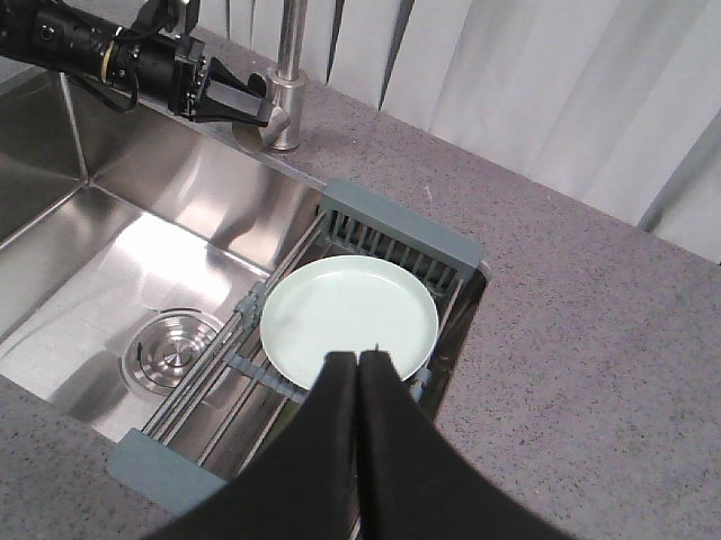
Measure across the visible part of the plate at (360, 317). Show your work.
Real span ≈ 18.0 cm
Opposite edges: (261, 328), (435, 310)
Span in pixels = √((435 - 261)² + (328 - 310)²) = 175 px
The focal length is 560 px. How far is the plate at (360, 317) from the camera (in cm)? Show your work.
Distance from the camera = focal length · real span / span in pixels = 560 · 18.0 / 175 = 57.6 cm
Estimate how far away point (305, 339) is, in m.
0.577
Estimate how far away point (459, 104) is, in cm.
70.9
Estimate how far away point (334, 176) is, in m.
0.655
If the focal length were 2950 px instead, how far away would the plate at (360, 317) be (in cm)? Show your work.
Distance from the camera = focal length · real span / span in pixels = 2950 · 18.0 / 175 = 303.4 cm
